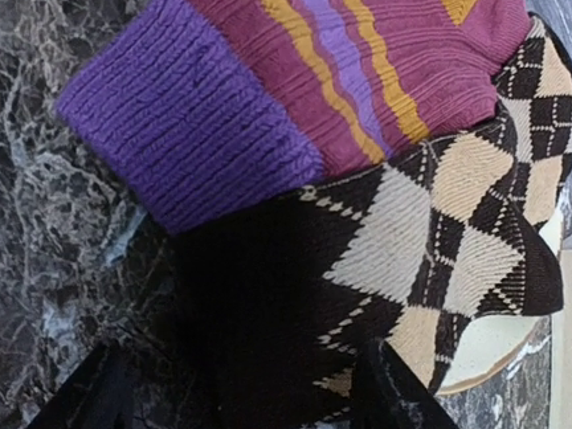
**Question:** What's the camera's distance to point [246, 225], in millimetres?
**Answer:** about 96 millimetres

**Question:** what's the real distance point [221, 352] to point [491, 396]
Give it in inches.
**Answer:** about 6.8 inches

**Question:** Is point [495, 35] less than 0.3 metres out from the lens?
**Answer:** yes

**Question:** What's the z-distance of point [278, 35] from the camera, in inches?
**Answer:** about 4.0 inches

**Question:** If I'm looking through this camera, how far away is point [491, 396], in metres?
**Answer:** about 0.209 metres

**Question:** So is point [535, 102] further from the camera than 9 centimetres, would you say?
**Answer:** yes

